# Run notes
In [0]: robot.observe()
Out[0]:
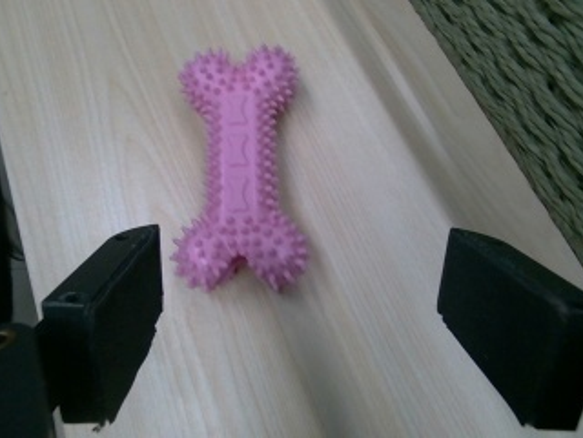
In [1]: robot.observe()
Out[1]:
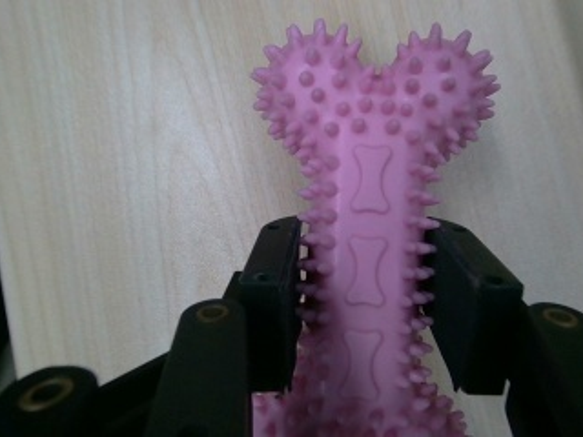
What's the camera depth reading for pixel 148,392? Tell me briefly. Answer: Approximately 6.6 cm.
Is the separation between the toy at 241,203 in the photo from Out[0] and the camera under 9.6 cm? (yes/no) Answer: No
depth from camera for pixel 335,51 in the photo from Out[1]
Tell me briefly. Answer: Roughly 7.6 cm.
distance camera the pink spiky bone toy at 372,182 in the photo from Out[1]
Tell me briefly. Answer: 7.4 cm from the camera.
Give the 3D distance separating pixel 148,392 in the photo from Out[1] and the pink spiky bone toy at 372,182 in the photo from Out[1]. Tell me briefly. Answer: Around 5.2 cm.
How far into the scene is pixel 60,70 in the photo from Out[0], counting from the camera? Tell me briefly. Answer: 21.9 cm, roughly.
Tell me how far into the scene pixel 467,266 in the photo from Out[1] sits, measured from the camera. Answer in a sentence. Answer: I'd say 7.0 cm.
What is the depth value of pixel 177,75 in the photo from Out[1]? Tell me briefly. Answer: Roughly 13.7 cm.
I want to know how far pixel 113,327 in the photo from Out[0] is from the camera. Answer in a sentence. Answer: Its depth is about 6.9 cm.
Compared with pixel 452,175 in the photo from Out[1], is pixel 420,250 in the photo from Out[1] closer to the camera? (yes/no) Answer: Yes
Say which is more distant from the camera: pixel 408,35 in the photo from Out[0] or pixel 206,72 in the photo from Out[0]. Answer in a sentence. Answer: Pixel 408,35 in the photo from Out[0] is further away.
